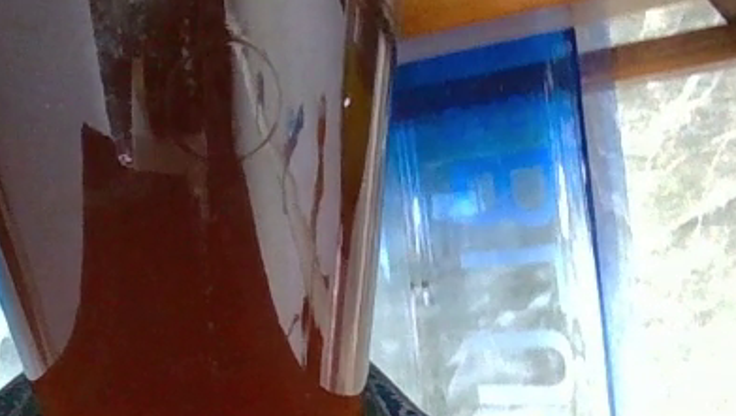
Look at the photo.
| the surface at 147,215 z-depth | 83 millimeters |
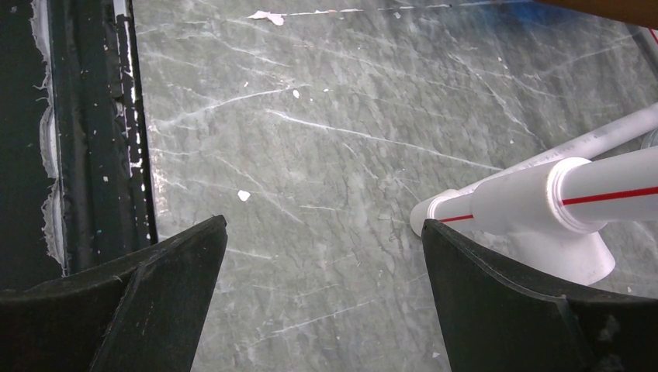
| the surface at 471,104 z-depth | 347 millimeters |
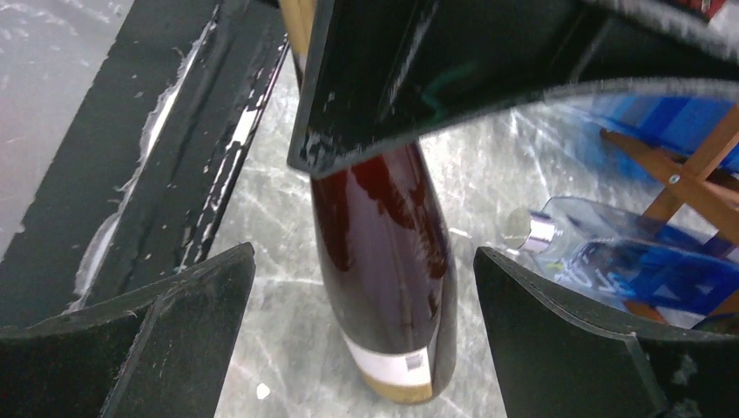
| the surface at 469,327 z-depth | 349 millimeters |
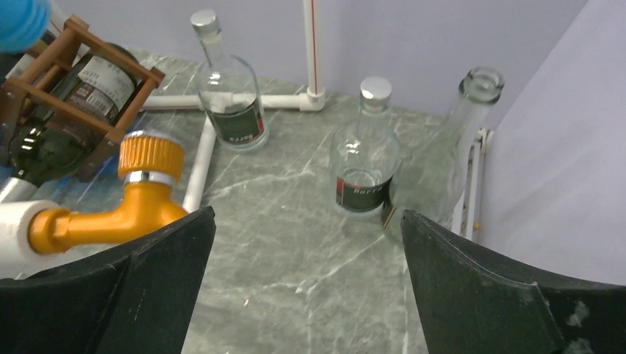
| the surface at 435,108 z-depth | 610 millimeters |
